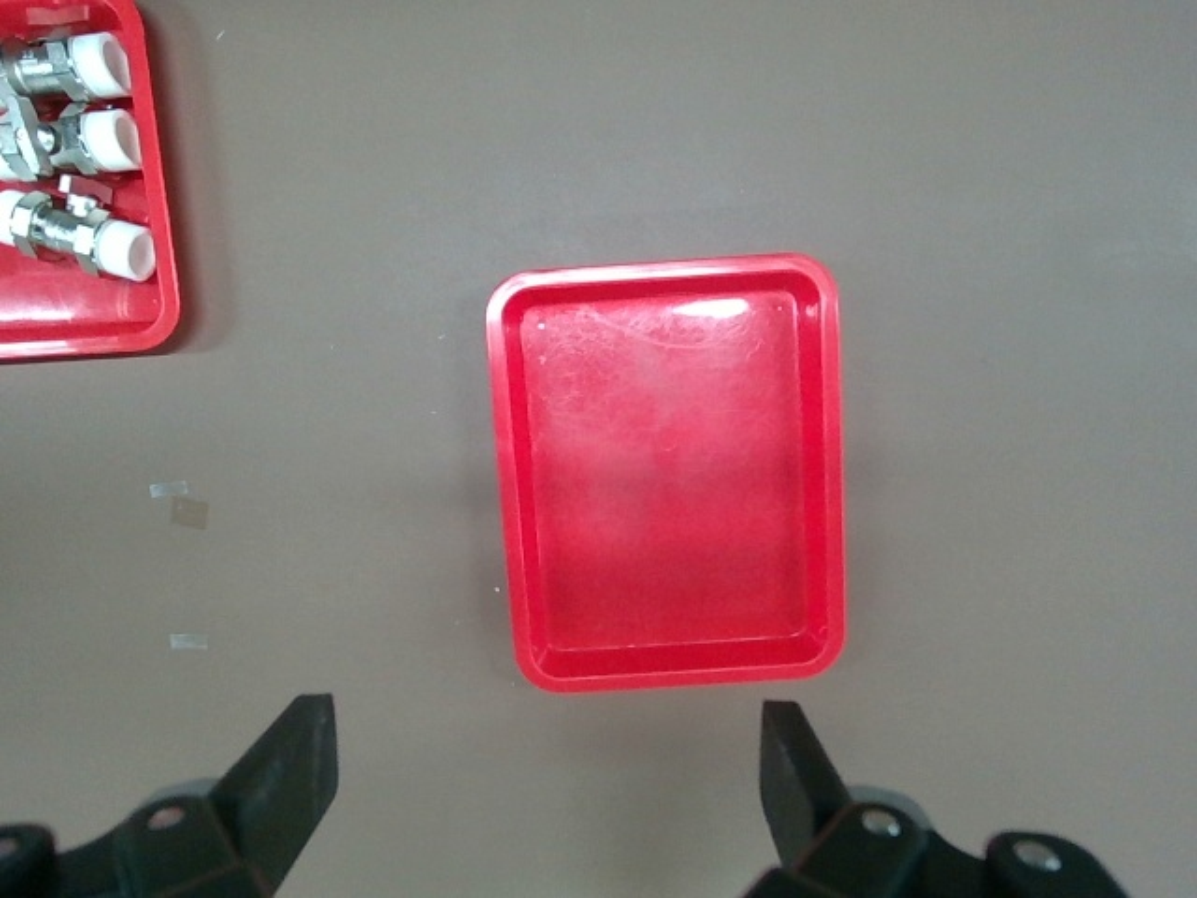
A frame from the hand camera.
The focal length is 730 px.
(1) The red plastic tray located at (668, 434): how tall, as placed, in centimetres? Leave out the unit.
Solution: 3.1
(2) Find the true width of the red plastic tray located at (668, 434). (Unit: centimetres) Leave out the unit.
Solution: 26.3
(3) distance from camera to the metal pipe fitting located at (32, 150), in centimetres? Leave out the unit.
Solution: 50.3
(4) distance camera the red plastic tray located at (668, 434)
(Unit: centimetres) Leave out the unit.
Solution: 58.0
